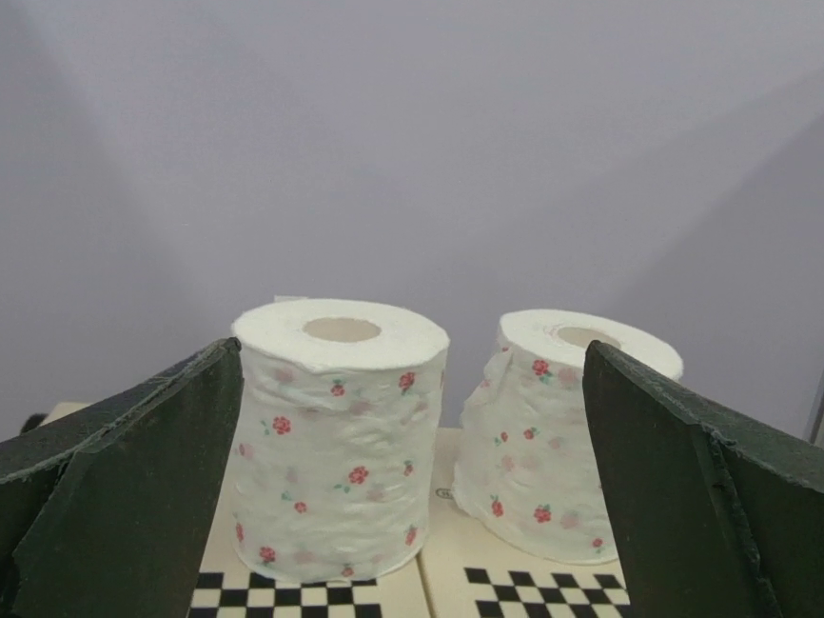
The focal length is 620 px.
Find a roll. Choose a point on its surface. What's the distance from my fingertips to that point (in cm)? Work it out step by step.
Where the fingertips would meet: at (411, 359), depth ≈ 14.9 cm
Roll: at (341, 357), depth ≈ 27.3 cm
Ahead = object depth - fingertip depth = 27.3 - 14.9 = 12.4 cm
Right of the fingertips ≈ -3.2 cm
Down from the fingertips ≈ 1.5 cm
Total distance = √(ahead² + right² + down²) = √(12.4² + (-3.2)² + 1.5²) = 12.9 cm
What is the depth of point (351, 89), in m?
0.602
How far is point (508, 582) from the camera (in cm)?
31.8
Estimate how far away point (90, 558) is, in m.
0.080
